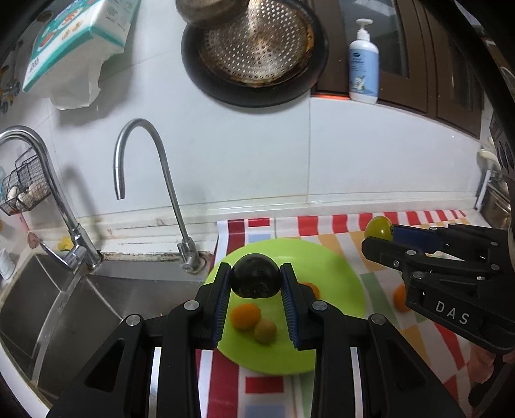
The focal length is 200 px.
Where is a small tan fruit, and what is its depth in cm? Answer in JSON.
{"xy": [266, 331], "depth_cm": 19.3}
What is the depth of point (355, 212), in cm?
38.0
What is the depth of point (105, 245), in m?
0.38
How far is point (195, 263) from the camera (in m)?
0.32
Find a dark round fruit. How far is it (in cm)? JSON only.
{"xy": [256, 277], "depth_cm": 10.5}
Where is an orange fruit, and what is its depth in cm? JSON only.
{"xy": [401, 297], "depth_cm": 19.9}
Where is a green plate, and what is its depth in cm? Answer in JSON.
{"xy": [335, 277], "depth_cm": 26.3}
